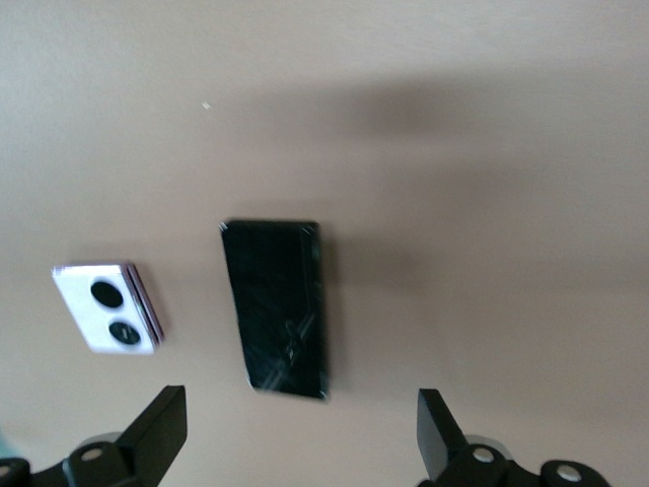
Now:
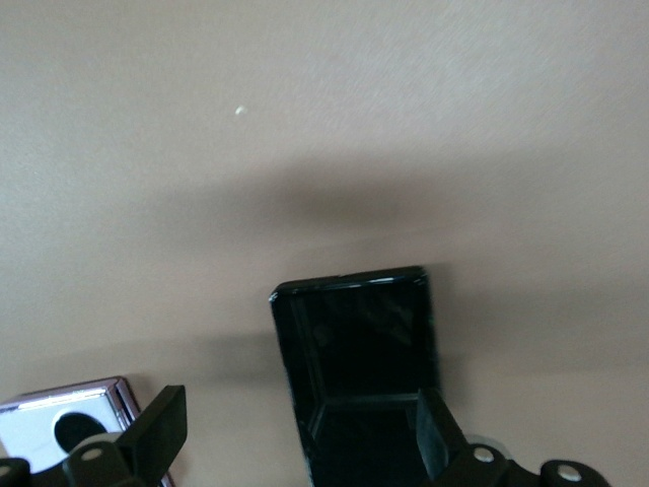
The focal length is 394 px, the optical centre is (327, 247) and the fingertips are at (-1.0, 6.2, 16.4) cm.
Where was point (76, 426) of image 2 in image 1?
[104, 290]
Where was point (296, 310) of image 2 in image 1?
[237, 241]
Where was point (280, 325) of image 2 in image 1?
[227, 250]
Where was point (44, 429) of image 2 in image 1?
[84, 289]
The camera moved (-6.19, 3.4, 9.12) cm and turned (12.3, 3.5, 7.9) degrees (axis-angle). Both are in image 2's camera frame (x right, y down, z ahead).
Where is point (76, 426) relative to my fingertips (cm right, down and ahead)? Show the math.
In image 1: (104, 290)
Lens distortion: small
Corrected for the turn = (104, 290) rotated by (-12.3, -3.5, -7.9) degrees = (72, 418)
Disparity in y = 418 - 426 = -8 px, too small to triangulate
Depth by eye: about 20.4 cm
Right of the camera: about -13.2 cm
Down from the camera: about 9.4 cm
Offset = (right, down, depth) - fingertips = (-13.2, 9.4, 20.4) - (-1.0, 6.2, 16.4) = (-12.2, 3.2, 4.0) cm
Between the fingers? no
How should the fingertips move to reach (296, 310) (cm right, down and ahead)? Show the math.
In image 1: (237, 241)
Lens distortion: small
Corrected for the turn = (237, 241) rotated by (-12.3, -3.5, -7.9) degrees = (215, 342)
Disparity in x = 215 - 296 = -81 px
Pixels from centre = 215 - 327 = -112 px
Depth = (focal length * move right - pixels from centre * move ahead) / disparity = (394 * (-6.19) - (-112) * 9.12) / (-81) = (-2438.86 - (-1021.44)) / (-81) = -1417.42 / (-81) = 17.5 cm
Right of the camera = (x - centre x) * depth / focal length = (296 - 327) * 17.5 / 394 = -1.4 cm
Down from the camera = (y - centre y) * depth / focal length = (310 - 247) * 17.5 / 394 = 2.8 cm
Offset = (right, down, depth) - fingertips = (-1.4, 2.8, 17.5) - (-1.0, 6.2, 16.4) = (-0.4, -3.4, 1.1) cm
Between the fingers? no
